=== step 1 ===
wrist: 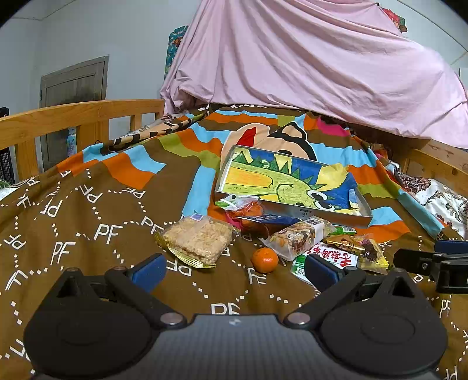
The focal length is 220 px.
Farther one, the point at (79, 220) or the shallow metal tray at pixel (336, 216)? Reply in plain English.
The shallow metal tray at pixel (336, 216) sits farther back.
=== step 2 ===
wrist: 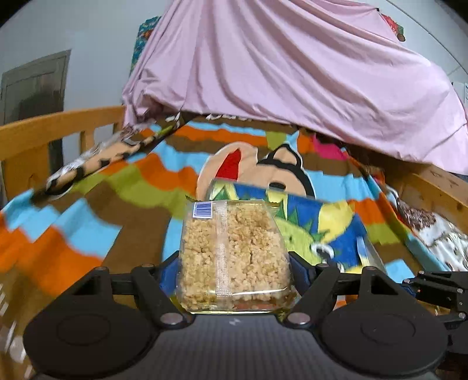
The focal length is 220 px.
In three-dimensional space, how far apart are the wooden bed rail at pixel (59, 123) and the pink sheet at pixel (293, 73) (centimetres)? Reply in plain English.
About 73.2 centimetres, straight-line.
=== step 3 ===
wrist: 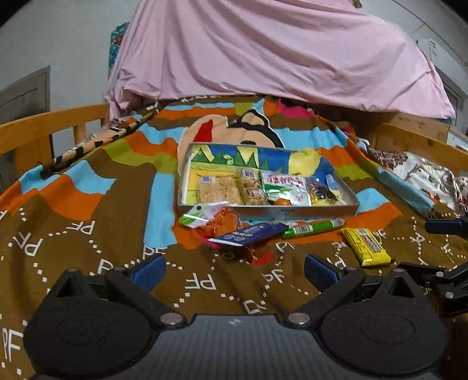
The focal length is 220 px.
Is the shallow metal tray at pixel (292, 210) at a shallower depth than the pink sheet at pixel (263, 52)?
yes
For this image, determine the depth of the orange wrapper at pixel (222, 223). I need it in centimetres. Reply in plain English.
I'd say 30.6 centimetres.
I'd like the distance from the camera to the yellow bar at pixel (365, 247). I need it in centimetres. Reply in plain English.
Estimated at 28.2 centimetres.
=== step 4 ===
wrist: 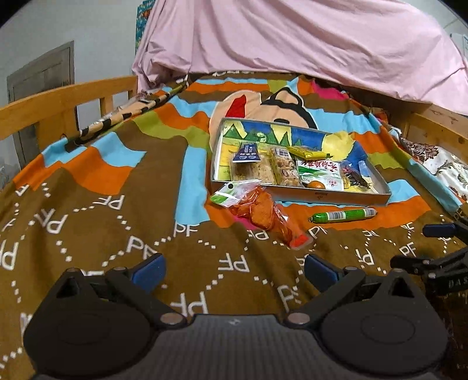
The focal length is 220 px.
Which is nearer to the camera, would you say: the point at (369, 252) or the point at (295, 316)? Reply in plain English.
It's the point at (295, 316).
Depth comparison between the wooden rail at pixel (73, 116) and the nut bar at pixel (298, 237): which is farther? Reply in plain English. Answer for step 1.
The wooden rail is more distant.
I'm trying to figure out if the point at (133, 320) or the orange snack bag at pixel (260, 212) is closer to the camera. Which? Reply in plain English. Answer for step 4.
Closer: the point at (133, 320)
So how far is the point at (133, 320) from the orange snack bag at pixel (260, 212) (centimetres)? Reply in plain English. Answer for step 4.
It's about 24.2 centimetres.
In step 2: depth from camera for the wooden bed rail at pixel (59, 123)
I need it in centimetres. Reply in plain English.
About 31.2 centimetres.
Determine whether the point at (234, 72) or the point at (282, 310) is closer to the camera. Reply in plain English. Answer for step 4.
The point at (282, 310) is nearer.
